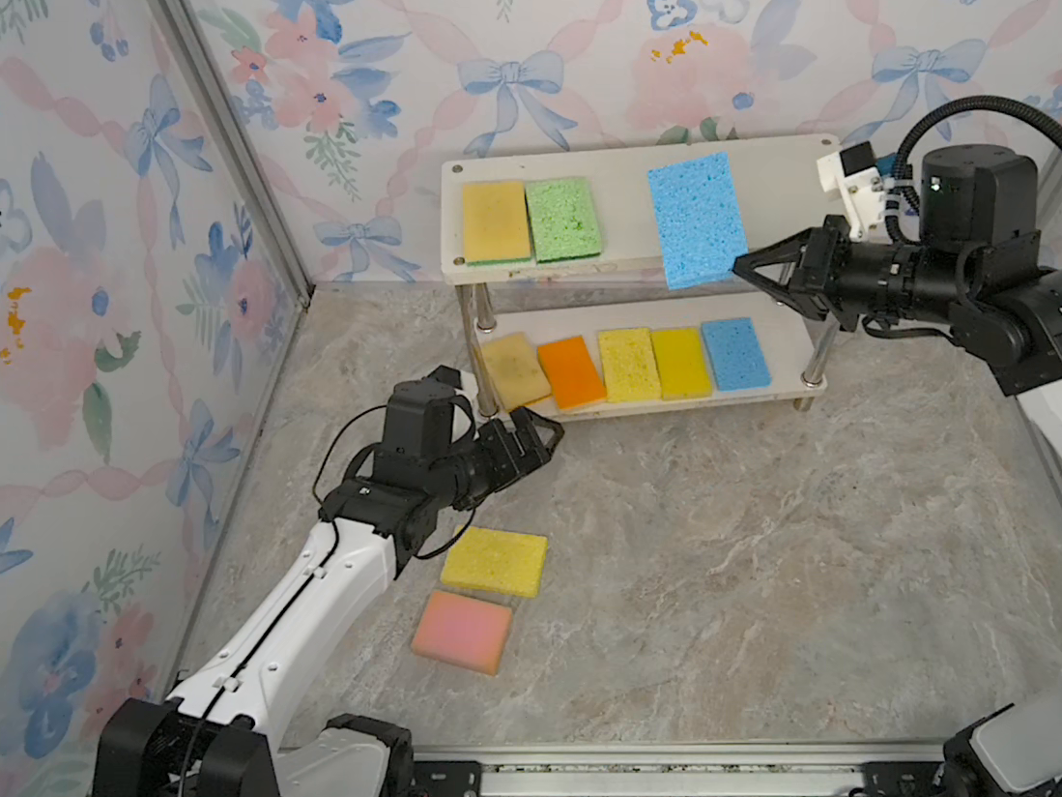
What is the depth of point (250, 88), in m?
0.99
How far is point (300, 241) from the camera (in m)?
1.19
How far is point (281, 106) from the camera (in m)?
1.01
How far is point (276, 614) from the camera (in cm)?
48.9
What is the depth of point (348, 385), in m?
1.10
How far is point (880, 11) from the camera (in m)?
0.92
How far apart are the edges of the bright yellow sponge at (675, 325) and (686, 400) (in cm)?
12.2
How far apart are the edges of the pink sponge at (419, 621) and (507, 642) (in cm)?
11.2
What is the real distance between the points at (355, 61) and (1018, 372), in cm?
87.3
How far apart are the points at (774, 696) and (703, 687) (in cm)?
8.1
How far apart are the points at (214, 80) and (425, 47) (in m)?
0.28
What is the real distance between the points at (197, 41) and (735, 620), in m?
0.99
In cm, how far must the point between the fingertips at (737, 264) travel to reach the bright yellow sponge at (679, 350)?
41.2
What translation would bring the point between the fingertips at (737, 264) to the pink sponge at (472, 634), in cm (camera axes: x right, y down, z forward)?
-27.5, 40.9, 21.4
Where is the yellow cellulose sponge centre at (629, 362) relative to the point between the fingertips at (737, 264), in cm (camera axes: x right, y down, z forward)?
-8.3, 8.7, 38.5
